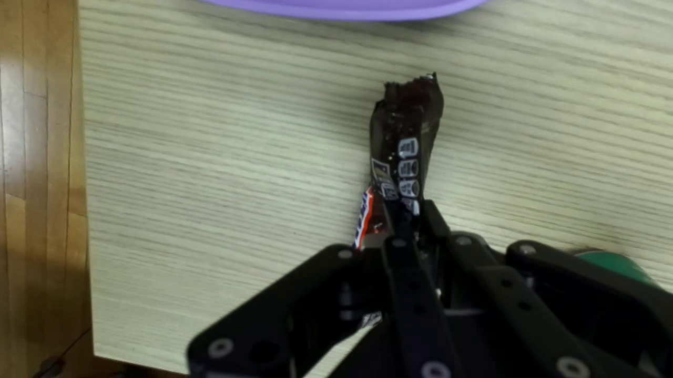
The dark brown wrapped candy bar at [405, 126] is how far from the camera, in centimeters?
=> about 13.9 cm
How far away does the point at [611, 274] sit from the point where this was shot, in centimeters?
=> about 10.7 cm
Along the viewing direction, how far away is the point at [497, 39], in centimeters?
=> about 17.1 cm
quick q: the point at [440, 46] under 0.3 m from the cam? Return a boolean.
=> true
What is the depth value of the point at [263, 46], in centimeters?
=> about 17.8 cm
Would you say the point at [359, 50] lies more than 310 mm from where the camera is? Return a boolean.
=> false
